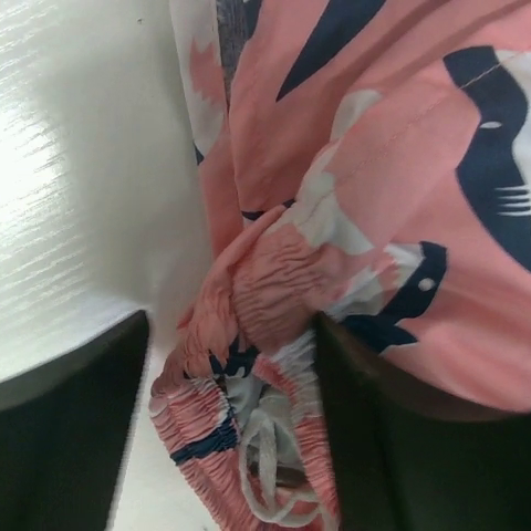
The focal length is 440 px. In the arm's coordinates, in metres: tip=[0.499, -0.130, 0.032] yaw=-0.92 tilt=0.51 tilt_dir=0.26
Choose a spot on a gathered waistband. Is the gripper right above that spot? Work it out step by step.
Gathered waistband: at (258, 300)
Where the gripper would land: (228, 316)
Error right in the image ~ 0.006 m
Error up in the image ~ 0.017 m
Image right, in the arm's axes = (cos(yaw), sin(yaw)) = (cos(-0.92), sin(-0.92)) = (0.606, -0.796)
Image up, in the arm's axes = (-sin(yaw), cos(yaw)) = (0.796, 0.606)
Move = error right * image right + error up * image up = 0.006 * (0.606, -0.796) + 0.017 * (0.796, 0.606) = (0.017, 0.006) m
New position = tip + move = (0.499, -0.130) + (0.017, 0.006) = (0.516, -0.124) m
Distance to move = sqrt(0.017**2 + 0.006**2) = 0.018 m
Lined up (within 0.02 m)? 0.018 < 0.02, so yes
